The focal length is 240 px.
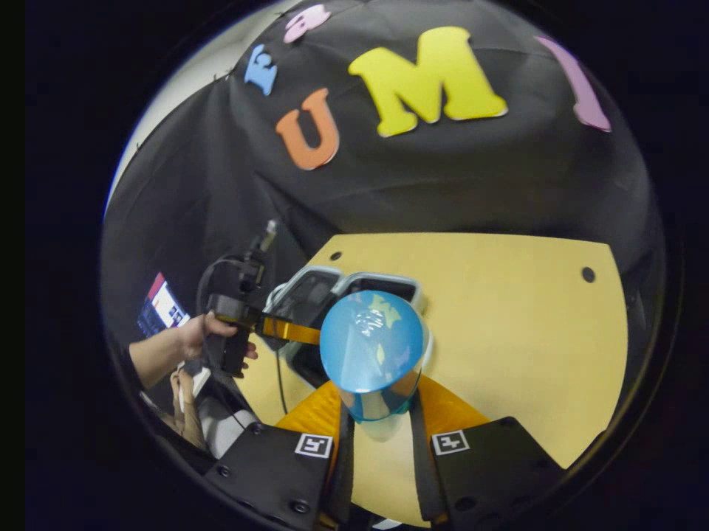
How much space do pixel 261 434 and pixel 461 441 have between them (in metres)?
0.072

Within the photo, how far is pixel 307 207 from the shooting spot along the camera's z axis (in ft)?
2.721

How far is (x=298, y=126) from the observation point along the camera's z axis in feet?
2.089

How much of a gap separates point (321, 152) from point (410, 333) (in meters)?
0.772

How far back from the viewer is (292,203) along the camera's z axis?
83.1 cm

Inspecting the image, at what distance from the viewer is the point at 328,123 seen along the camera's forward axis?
629 mm

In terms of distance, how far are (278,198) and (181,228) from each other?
52.9 cm

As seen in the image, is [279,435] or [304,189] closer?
[279,435]

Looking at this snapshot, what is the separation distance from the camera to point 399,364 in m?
0.062

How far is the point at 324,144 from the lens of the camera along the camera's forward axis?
67.5 centimetres

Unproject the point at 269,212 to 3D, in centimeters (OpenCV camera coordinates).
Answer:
(-31.8, -23.1, 84.7)

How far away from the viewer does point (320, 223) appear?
2.877 feet

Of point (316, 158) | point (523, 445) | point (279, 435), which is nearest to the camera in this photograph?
point (523, 445)

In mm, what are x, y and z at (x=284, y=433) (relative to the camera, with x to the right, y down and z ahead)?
(-28, 68, 65)

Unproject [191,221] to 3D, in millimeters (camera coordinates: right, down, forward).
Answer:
(-716, -236, 872)

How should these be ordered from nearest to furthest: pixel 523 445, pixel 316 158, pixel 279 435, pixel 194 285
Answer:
1. pixel 523 445
2. pixel 279 435
3. pixel 316 158
4. pixel 194 285

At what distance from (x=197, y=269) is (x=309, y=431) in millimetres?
1219

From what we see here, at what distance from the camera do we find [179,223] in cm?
87.2

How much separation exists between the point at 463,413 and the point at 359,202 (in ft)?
2.547

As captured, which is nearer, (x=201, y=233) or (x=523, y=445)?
(x=523, y=445)

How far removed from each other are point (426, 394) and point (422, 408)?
1.2 centimetres

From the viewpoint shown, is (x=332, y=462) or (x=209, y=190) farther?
(x=209, y=190)

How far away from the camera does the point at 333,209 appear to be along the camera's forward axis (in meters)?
0.817
